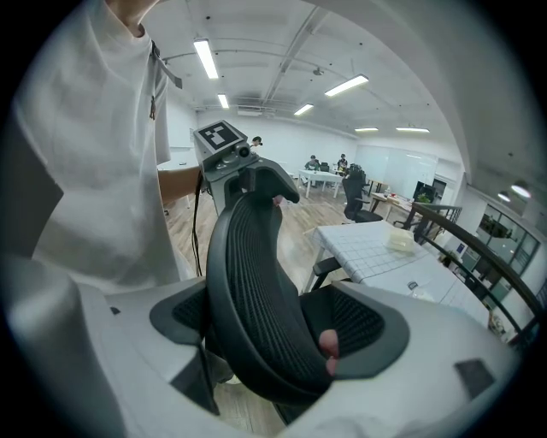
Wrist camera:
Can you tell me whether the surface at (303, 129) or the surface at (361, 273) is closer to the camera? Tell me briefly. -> The surface at (361, 273), I think.
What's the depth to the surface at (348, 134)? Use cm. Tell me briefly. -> It's roughly 522 cm from the lens.
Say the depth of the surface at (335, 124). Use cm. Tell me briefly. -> Somewhere near 497 cm.
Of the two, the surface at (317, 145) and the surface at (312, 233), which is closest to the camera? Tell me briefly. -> The closer one is the surface at (312, 233).
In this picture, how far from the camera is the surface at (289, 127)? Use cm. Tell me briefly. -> Close to 486 cm.
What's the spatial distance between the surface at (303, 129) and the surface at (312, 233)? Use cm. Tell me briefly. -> That's roughly 573 cm.
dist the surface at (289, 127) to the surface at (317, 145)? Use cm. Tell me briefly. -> approx 154 cm
